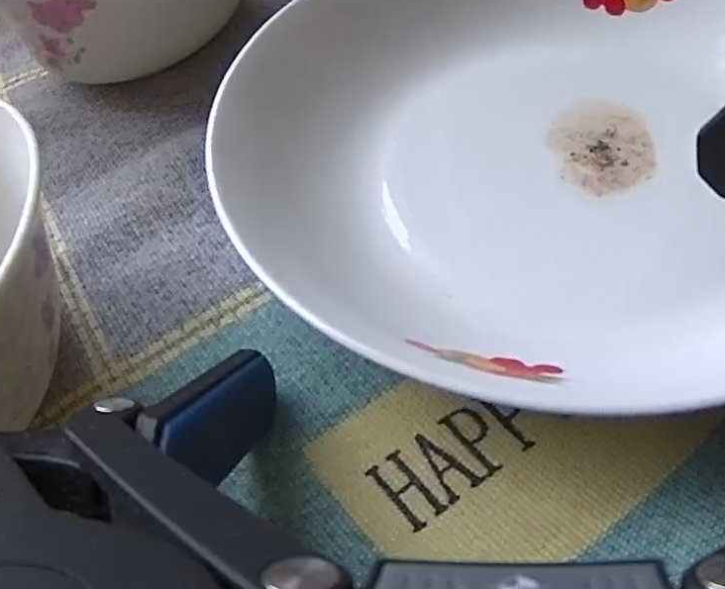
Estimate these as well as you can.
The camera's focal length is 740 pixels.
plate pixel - (485, 233)
